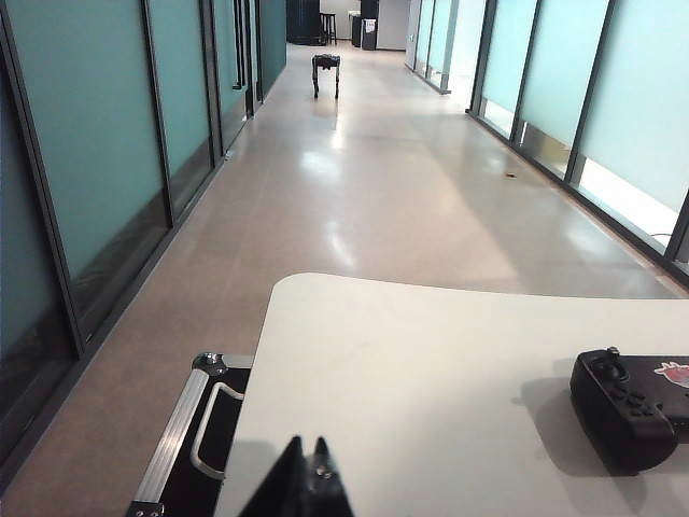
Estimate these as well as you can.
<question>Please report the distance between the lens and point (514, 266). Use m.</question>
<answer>I'd estimate 2.236 m.</answer>
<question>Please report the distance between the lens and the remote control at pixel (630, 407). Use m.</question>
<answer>I'd estimate 0.391 m.</answer>
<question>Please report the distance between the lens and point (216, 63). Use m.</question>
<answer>I'd estimate 3.101 m.</answer>
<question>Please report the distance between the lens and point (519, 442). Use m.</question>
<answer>I'd estimate 0.406 m.</answer>
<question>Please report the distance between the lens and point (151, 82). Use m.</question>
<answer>I'd estimate 1.981 m.</answer>
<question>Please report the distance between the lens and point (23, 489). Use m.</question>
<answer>I'd estimate 1.104 m.</answer>
